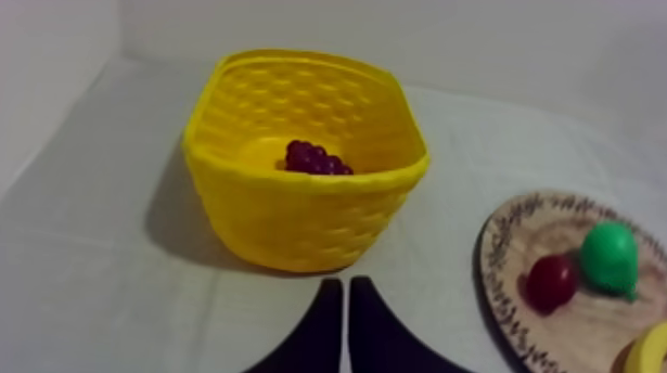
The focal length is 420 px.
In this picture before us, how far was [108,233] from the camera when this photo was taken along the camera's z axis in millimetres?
353

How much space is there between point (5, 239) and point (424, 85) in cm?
64.8

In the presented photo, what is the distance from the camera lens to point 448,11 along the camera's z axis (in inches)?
24.23

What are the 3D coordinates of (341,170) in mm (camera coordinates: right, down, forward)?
(7, -15, 403)

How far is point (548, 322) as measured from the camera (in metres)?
0.340

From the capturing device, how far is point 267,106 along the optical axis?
0.480 meters

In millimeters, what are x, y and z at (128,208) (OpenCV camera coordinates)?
(-204, 21, 382)

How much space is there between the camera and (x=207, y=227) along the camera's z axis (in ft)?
1.249

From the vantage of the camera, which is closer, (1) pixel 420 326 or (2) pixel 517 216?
(1) pixel 420 326

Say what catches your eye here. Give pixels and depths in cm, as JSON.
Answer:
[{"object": "green pear", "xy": [610, 257], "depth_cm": 35.8}, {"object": "yellow basket", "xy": [298, 219], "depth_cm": 29.7}, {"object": "grey-white cloth", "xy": [102, 291], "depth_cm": 30.3}, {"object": "banana", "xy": [655, 354], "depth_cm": 27.6}, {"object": "small red fruit", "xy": [551, 281], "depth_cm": 33.4}, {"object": "round wooden board", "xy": [590, 333], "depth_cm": 33.4}]

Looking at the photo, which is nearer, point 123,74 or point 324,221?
point 324,221

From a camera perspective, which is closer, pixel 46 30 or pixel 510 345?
pixel 510 345

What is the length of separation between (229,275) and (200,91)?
0.341 m

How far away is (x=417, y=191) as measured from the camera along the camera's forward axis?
1.543 feet

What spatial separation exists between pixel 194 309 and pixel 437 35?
555 millimetres

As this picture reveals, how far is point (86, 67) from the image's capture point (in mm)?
545

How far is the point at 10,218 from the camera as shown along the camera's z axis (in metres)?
0.339

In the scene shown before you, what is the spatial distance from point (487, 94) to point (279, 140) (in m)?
0.408
